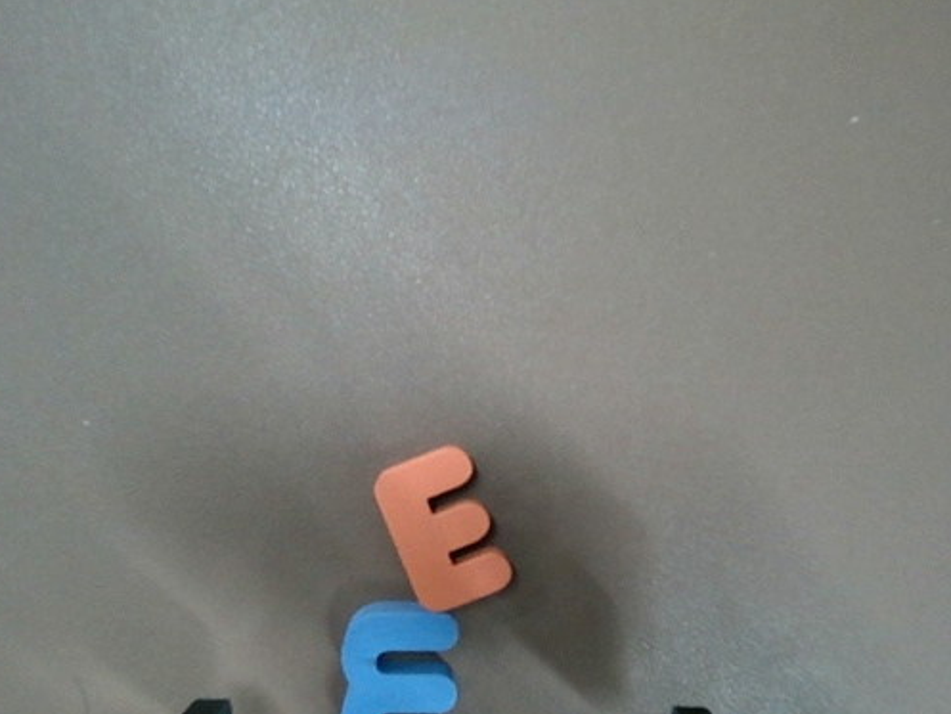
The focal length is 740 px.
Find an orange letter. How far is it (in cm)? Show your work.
Location: (427, 536)
Edges: (416, 459), (470, 602)
Size in pixels = √((470 - 416)² + (602 - 459)²) = 153 px
Real size ≈ 3.2 cm
Depth = focal length × real size / size in pixels = 740 × 3.2 / 153 = 15.5 cm
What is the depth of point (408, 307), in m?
0.15
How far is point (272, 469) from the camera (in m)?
0.16
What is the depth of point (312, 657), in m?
0.16
